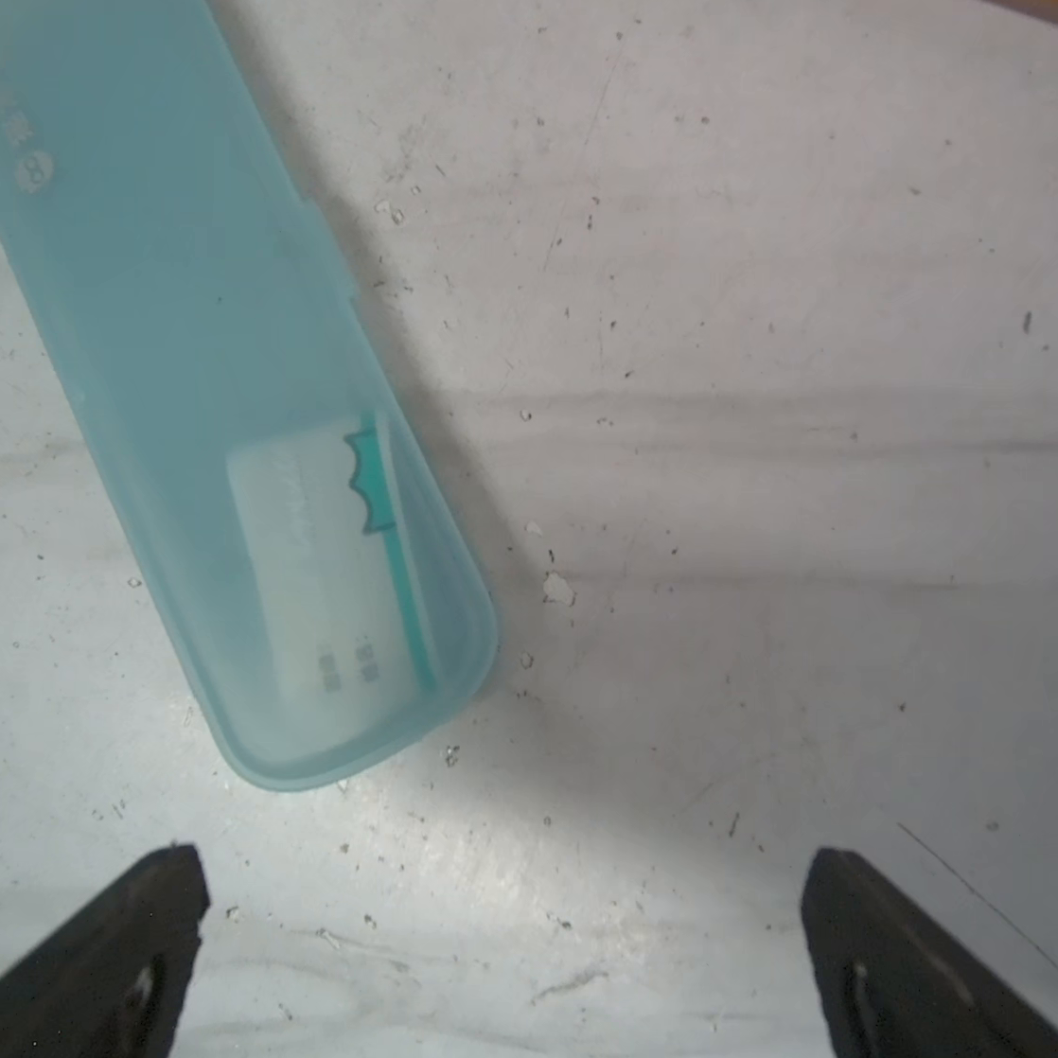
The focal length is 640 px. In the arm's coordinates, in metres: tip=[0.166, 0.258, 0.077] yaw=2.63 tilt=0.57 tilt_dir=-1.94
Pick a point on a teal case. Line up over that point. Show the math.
Teal case: pixel (310, 572)
Where the gripper would land: (534, 768)
Offset right in the picture ≈ -0.056 m
Offset up in the picture ≈ 0.045 m
Picture right, in the arm's axes = (cos(yaw), sin(yaw)) = (cos(2.63), sin(2.63)) = (-0.872, 0.490)
Picture up, in the arm's axes = (-sin(yaw), cos(yaw)) = (-0.490, -0.872)
Move = offset right × picture right + offset up × picture up = -0.056 × (-0.872, 0.490) + 0.045 × (-0.490, -0.872) = (0.027, -0.067) m
Goal = tip + move = (0.166, 0.258) + (0.027, -0.067) = (0.193, 0.191) m
Length of the move = √(0.027² + (-0.067)²) = 0.072 m
Lined up to begin with (within 0.02 m)? 0.072 ≥ 0.02, so no
